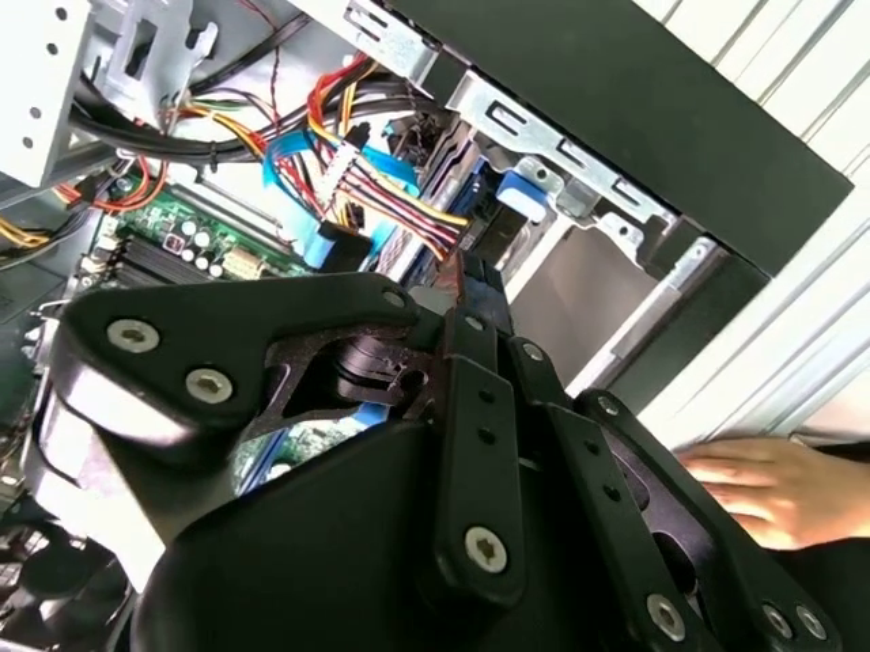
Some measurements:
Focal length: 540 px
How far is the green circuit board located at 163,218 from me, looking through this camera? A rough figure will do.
About 33 cm from the camera.
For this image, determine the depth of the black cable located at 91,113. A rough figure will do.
Looks like 22 cm.
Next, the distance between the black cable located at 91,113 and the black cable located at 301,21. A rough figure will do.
Estimated: 12 cm.
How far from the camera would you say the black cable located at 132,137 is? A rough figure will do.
24 cm or so.
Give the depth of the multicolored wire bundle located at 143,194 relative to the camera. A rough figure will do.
Looks like 31 cm.
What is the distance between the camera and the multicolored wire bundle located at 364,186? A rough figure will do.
Its depth is about 17 cm.
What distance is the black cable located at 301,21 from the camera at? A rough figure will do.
The depth is 28 cm.
